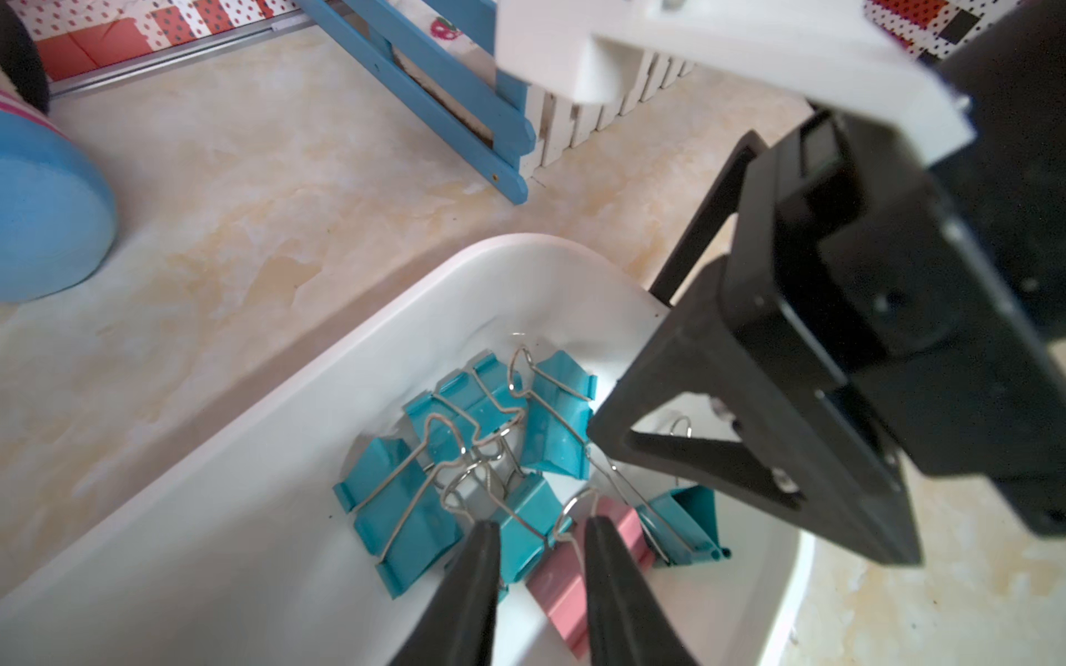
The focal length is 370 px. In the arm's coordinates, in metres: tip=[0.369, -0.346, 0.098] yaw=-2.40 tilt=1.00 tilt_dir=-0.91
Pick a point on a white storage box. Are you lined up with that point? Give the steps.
White storage box: at (227, 570)
Going straight down, the gripper lands at: (517, 548)
Error right in the image ≈ -0.109 m
Error up in the image ≈ -0.008 m
Image right, in the arm's axes = (cos(yaw), sin(yaw)) = (cos(-2.40), sin(-2.40)) = (-0.737, -0.675)
Image up, in the arm's axes = (-sin(yaw), cos(yaw)) = (0.675, -0.737)
Move = error right × image right + error up × image up = -0.109 × (-0.737, -0.675) + (-0.008) × (0.675, -0.737) = (0.075, 0.079) m
Target = tip + move = (0.369, -0.346) + (0.075, 0.079) = (0.444, -0.267) m
Distance to move = √(0.075² + 0.079²) = 0.109 m
Lined up (within 0.02 m)? 0.109 ≥ 0.02, so no
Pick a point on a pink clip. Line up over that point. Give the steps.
Pink clip: at (557, 581)
Going straight down, the gripper lands at: (517, 548)
Error right in the image ≈ 0.016 m
Error up in the image ≈ -0.011 m
Image right, in the arm's axes = (cos(yaw), sin(yaw)) = (cos(-2.40), sin(-2.40)) = (-0.737, -0.675)
Image up, in the arm's axes = (-sin(yaw), cos(yaw)) = (0.675, -0.737)
Move = error right × image right + error up × image up = 0.016 × (-0.737, -0.675) + (-0.011) × (0.675, -0.737) = (-0.019, -0.003) m
Target = tip + move = (0.369, -0.346) + (-0.019, -0.003) = (0.350, -0.349) m
Distance to move = √((-0.019)² + (-0.003)²) = 0.019 m
Already lined up (within 0.02 m)? 0.019 < 0.02, so yes
